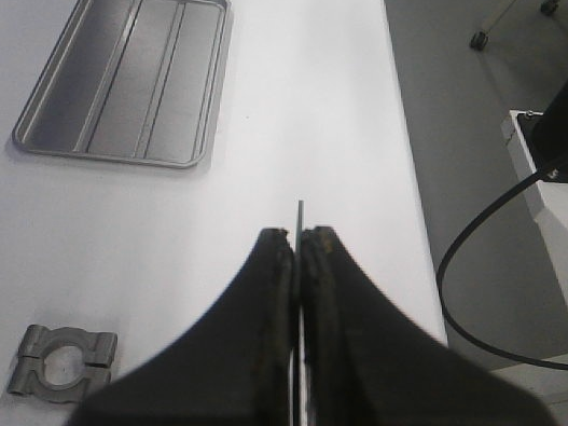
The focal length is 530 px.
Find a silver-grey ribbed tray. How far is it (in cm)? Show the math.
Pixel: (128, 86)
Edges: (49, 61), (219, 88)
Size in the image = √((219 − 49)² + (88 − 61)²) = 172 px
Physical size ≈ 15.0 cm
Distance = focal length × physical size / size in the image = 530 × 15.0 / 172 = 46.2 cm
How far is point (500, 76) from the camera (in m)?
2.059
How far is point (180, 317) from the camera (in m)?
0.347
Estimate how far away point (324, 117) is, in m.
0.489
